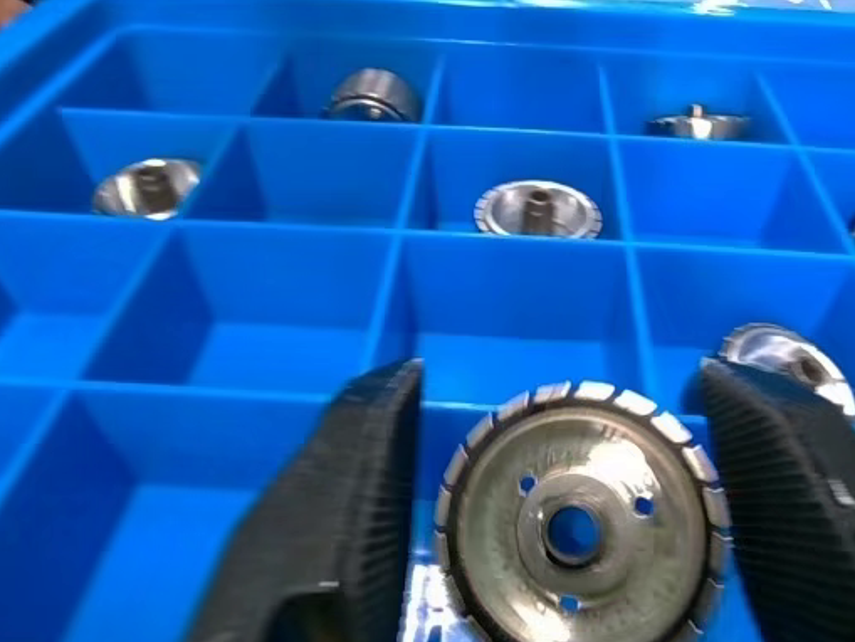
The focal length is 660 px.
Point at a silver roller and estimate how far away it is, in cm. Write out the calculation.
Location: (583, 540)
Opposite edges: (437, 535), (728, 535)
Size in the image = 728 - 437 = 291 px
Real size ≈ 4.0 cm
Distance from the camera = focal length × real size / size in the image = 660 × 4.0 / 291 = 9.1 cm
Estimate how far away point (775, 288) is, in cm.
15.4
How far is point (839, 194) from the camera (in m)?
0.178
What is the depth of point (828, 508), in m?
0.066
